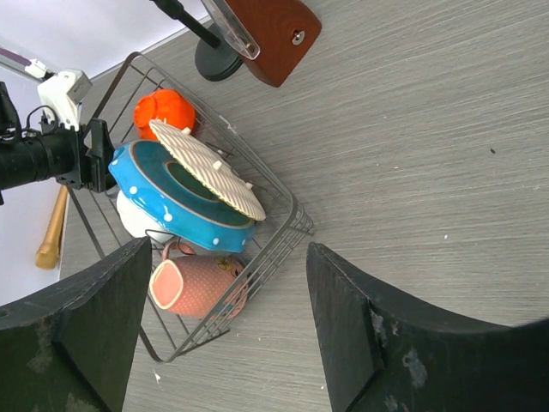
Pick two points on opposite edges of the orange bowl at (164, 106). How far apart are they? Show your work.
Actual span ≈ 9.5 cm
Opposite edges: (133, 122), (191, 104)
Span in pixels = √((191 - 133)² + (122 - 104)²) = 61 px
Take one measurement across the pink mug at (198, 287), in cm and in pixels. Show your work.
Actual span ≈ 7.1 cm
Opposite edges: (190, 316), (208, 256)
Span in pixels = √((208 - 190)² + (316 - 256)²) = 63 px
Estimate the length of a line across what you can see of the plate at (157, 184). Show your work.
Actual span ≈ 17.7 cm
Opposite edges: (117, 149), (240, 251)
Span in pixels = √((240 - 117)² + (251 - 149)²) = 160 px
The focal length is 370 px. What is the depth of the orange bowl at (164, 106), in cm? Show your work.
Depth = focal length · actual span / span in pixels = 370 · 9.5 / 61 = 57.6 cm
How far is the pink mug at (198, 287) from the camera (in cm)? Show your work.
Depth = focal length · actual span / span in pixels = 370 · 7.1 / 63 = 41.7 cm
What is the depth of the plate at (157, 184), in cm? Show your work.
Depth = focal length · actual span / span in pixels = 370 · 17.7 / 160 = 40.9 cm
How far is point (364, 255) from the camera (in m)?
0.416
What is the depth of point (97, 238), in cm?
72.7
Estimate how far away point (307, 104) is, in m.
0.500
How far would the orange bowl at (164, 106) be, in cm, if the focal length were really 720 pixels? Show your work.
Depth = focal length · actual span / span in pixels = 720 · 9.5 / 61 = 112.1 cm
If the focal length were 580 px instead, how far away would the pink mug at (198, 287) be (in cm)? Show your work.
Depth = focal length · actual span / span in pixels = 580 · 7.1 / 63 = 65.4 cm
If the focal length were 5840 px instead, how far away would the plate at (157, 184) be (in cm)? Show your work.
Depth = focal length · actual span / span in pixels = 5840 · 17.7 / 160 = 646.0 cm
